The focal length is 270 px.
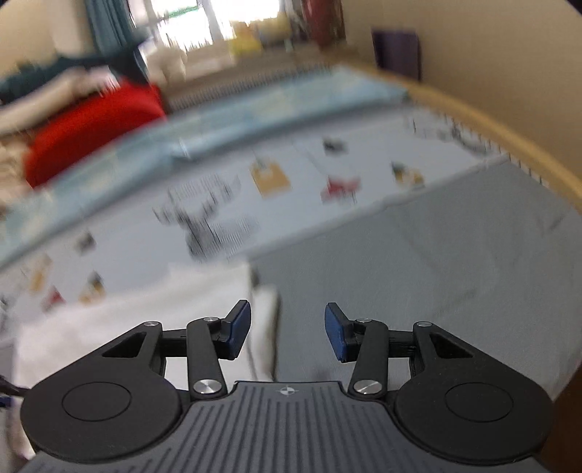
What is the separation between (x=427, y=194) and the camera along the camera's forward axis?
1.365 feet

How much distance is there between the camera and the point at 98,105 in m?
0.677

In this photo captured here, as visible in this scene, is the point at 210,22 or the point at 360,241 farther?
the point at 210,22

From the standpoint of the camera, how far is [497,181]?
403mm

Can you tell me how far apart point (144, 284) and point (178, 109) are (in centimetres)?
112.0

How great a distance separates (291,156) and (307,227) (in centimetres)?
23.6

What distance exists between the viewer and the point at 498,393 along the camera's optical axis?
0.044 meters

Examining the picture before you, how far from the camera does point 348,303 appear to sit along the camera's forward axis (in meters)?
0.306

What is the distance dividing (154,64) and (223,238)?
1.223 meters

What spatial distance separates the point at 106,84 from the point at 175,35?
51.85 inches

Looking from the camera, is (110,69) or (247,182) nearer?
(247,182)

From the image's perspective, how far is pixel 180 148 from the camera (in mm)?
673

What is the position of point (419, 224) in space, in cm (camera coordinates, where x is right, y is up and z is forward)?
(19.4, 2.9, 37.1)

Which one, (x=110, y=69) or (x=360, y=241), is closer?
(x=360, y=241)

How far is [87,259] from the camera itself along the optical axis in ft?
1.530

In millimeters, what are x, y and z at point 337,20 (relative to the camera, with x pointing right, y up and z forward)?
(252, 1149, 1036)

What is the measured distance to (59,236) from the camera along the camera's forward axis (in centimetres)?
57.4

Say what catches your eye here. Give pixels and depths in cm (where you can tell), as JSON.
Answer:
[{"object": "red cloth", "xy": [91, 134], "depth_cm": 66.3}, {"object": "white garment", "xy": [127, 327]}]
